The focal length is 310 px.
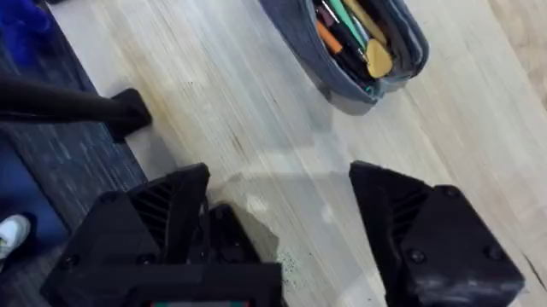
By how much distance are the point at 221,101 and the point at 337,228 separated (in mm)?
202

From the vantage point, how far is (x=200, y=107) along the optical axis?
0.366 metres

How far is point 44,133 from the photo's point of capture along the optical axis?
4.058 ft

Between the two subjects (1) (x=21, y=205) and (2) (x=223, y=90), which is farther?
(1) (x=21, y=205)

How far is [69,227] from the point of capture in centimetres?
124.0

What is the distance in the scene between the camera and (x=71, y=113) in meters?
0.255

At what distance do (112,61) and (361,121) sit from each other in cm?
30.0

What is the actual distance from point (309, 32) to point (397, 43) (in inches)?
3.68

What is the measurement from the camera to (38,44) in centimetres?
118.2

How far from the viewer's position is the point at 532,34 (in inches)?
14.39

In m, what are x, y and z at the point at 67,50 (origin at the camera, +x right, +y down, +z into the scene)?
(-0.795, -0.375, 1.186)

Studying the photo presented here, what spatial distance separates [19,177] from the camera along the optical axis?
1230mm

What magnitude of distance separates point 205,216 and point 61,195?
1.178m

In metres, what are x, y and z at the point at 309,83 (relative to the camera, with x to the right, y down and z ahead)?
(0.038, -0.077, 0.366)

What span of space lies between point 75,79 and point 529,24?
4.462 ft

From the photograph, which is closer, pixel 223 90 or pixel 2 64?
pixel 223 90

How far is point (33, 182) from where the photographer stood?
1.231m

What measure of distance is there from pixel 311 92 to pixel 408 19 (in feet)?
0.409

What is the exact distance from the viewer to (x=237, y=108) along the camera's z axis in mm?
366

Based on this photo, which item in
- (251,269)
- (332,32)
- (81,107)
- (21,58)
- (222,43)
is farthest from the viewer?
(21,58)

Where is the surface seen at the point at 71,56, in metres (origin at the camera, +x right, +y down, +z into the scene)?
(-0.783, -0.353, 1.188)

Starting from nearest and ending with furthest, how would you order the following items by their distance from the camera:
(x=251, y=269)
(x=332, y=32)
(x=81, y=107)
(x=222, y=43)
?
(x=251, y=269), (x=81, y=107), (x=332, y=32), (x=222, y=43)

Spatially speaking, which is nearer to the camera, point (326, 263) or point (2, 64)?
point (326, 263)
